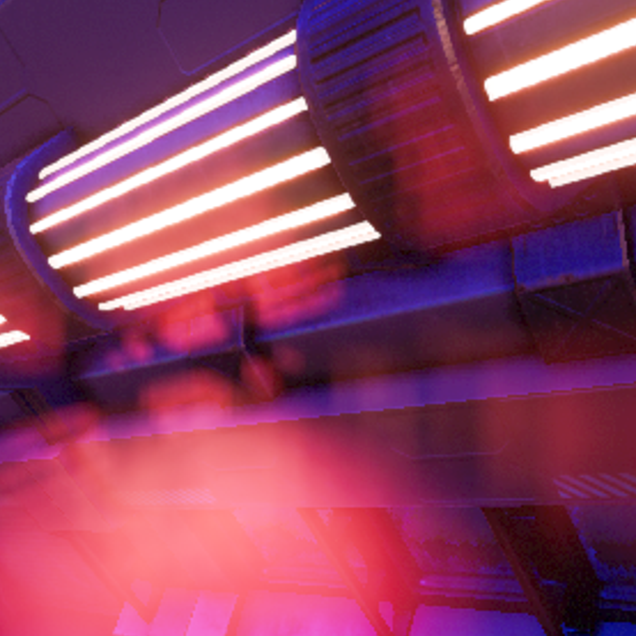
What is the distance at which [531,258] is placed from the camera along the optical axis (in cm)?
316

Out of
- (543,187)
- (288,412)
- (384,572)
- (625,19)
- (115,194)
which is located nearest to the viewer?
(625,19)

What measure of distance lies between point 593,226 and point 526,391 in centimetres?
70

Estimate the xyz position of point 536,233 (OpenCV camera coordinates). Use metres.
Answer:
(0.84, -0.33, 3.17)

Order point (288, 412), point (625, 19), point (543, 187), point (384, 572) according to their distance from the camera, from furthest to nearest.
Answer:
point (384, 572) > point (288, 412) > point (543, 187) > point (625, 19)

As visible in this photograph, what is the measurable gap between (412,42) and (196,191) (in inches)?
35.4

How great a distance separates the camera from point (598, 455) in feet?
10.7

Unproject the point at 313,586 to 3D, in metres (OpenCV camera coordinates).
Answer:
(-0.07, 2.12, 5.74)

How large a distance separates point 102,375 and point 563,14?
3672mm

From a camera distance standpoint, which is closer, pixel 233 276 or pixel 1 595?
pixel 233 276

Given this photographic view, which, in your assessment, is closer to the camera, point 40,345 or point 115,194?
point 115,194

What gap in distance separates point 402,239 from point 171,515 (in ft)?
13.5

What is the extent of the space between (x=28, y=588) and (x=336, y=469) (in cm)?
634

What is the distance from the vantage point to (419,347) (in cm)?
364

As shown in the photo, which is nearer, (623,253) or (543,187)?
(543,187)

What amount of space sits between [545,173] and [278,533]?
14.3ft

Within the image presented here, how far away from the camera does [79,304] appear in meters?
3.06

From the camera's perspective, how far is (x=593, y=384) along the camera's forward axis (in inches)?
121

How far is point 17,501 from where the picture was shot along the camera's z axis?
5.75m

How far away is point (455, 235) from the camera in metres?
2.30

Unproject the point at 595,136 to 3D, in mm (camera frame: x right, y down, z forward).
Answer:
(665, -443, 2011)

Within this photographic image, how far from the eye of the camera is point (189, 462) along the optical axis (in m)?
4.43

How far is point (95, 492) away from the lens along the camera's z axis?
5.01m
